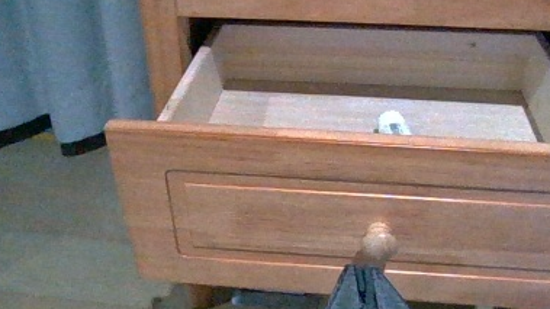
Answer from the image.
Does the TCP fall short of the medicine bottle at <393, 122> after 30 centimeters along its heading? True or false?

true

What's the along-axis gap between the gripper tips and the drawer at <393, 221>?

24.9 centimeters

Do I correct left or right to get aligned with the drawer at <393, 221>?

right

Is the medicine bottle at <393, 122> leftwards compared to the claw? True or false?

false

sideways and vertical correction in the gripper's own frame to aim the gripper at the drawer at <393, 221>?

right by 5.3 centimeters, down by 16.2 centimeters

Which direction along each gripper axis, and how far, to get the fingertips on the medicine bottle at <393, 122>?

right by 7.4 centimeters, down by 16.2 centimeters, forward by 40.4 centimeters

